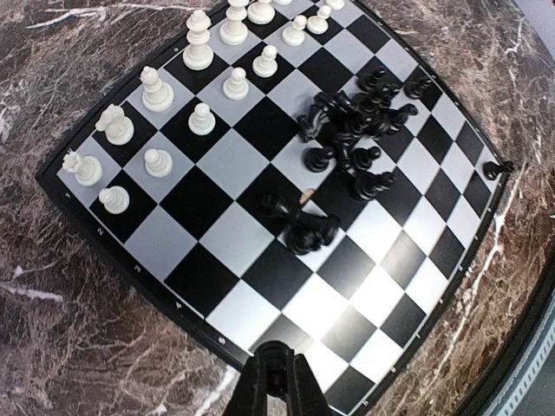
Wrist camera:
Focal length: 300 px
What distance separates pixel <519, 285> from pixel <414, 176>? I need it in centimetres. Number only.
20.2
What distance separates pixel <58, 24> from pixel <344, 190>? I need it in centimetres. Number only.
26.7
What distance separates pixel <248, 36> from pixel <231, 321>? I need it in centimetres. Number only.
18.6
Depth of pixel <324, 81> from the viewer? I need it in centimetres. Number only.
19.0
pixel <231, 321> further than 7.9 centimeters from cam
Yes
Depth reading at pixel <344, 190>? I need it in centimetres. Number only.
18.6
